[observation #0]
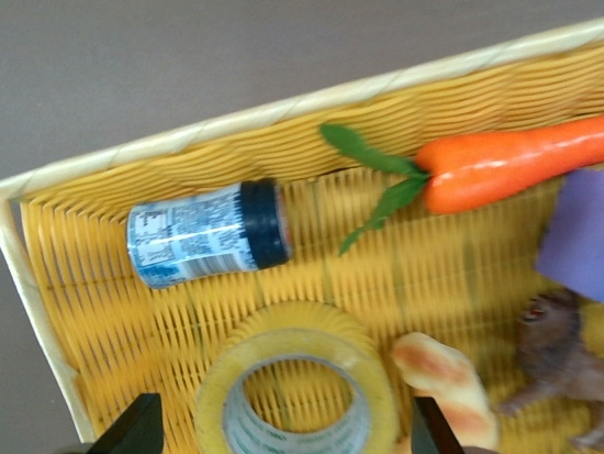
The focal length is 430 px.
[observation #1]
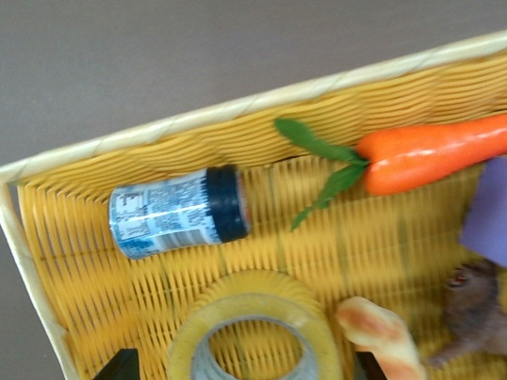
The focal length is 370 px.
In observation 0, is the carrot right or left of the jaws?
right
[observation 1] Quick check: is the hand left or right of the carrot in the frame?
left
